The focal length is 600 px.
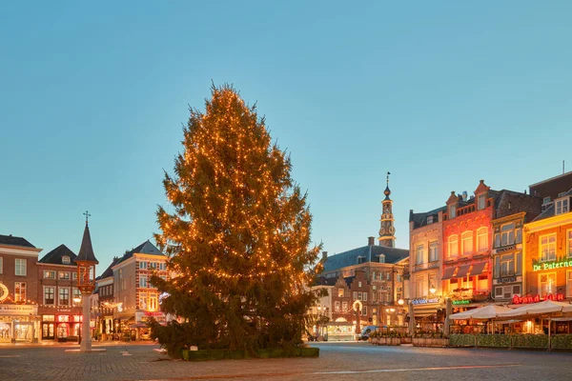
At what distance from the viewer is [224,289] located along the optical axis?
80.6 feet

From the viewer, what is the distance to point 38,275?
6738 cm

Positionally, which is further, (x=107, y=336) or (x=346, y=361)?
(x=107, y=336)

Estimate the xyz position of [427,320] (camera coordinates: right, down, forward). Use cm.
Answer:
(1358, 1248, 5725)

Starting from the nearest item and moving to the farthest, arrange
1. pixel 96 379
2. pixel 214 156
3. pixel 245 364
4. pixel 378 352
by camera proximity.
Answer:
pixel 96 379
pixel 245 364
pixel 214 156
pixel 378 352

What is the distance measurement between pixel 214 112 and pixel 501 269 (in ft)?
104

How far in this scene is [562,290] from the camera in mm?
42000

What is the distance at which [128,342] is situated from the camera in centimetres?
6219

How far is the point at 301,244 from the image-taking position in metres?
26.1

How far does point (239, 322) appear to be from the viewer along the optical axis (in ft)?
80.1

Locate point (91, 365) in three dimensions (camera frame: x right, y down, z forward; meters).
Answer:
(-7.72, 6.93, 23.66)

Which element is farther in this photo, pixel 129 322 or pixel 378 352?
pixel 129 322

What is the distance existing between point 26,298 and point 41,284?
317 cm

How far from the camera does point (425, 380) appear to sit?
16.0 metres

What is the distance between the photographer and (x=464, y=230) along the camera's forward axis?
2126 inches

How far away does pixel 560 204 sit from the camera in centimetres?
4344

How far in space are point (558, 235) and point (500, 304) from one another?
6.55m

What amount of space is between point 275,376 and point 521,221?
35.7 m

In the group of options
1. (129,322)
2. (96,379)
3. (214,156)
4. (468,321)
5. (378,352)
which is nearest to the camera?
(96,379)

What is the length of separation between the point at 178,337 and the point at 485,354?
1496 centimetres

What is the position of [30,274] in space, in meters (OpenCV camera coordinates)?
(-27.98, 9.22, 65.25)

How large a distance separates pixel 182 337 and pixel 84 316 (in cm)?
1444
